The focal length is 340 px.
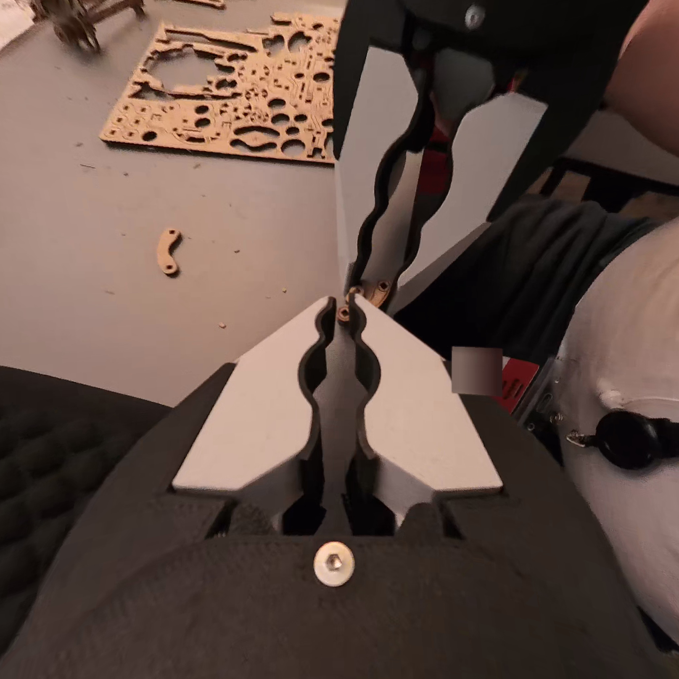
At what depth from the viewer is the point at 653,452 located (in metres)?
0.175

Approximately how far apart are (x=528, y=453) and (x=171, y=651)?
6.8 centimetres

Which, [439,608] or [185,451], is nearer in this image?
[439,608]

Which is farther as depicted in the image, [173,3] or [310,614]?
[173,3]

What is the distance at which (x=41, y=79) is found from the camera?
24.8cm

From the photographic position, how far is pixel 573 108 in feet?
0.353

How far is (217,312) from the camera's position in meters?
0.178

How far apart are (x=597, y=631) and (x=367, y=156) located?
5.79 inches

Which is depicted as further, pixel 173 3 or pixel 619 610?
pixel 173 3

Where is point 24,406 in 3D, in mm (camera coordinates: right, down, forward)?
(-128, 27, 141)

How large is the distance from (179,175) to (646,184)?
0.464 metres

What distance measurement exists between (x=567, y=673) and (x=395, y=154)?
0.154 m

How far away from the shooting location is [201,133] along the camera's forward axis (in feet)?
0.725

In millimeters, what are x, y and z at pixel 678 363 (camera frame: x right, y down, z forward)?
(180, 12, 178)

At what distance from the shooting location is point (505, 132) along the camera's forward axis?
0.116m

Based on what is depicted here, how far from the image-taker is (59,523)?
12.6 cm

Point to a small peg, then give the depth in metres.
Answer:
[343, 315], 0.135 metres

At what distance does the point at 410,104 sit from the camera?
0.404 feet
